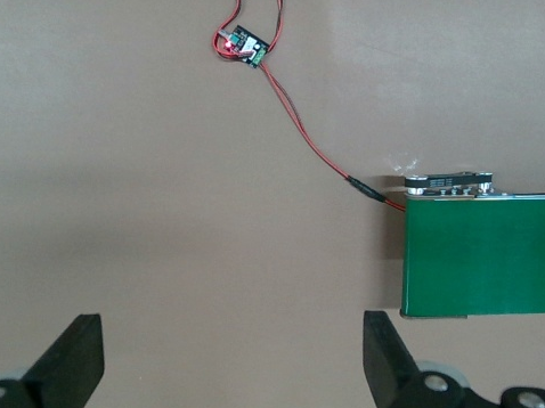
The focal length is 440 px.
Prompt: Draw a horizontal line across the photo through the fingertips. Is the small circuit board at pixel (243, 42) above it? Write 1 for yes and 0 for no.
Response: 1

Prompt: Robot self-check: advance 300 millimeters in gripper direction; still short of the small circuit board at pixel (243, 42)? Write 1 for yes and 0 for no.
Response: 1

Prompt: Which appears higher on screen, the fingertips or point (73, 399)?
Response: the fingertips

